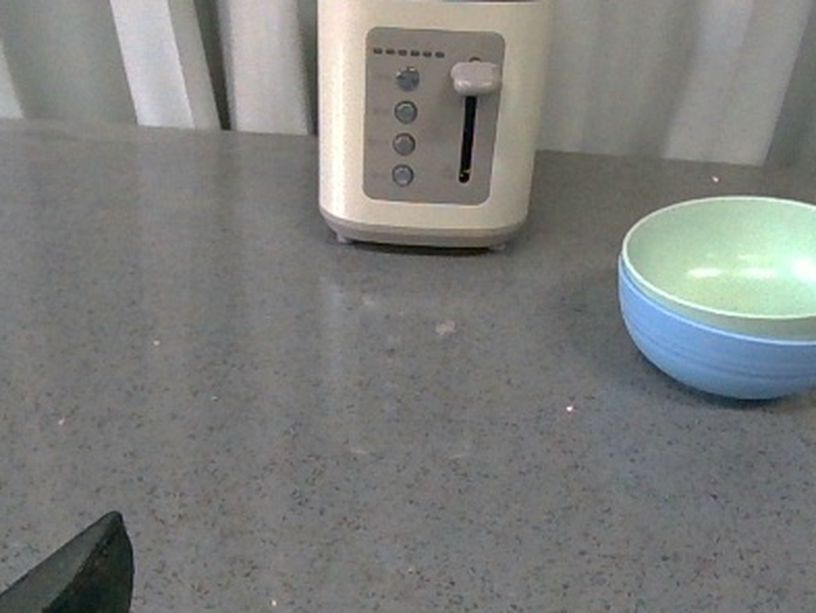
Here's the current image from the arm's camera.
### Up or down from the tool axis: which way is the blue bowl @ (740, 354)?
Down.

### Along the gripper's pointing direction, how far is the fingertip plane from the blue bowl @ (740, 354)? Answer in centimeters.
About 27.9 centimeters.

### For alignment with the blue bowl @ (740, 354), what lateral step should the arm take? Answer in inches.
Right 6.4 inches.

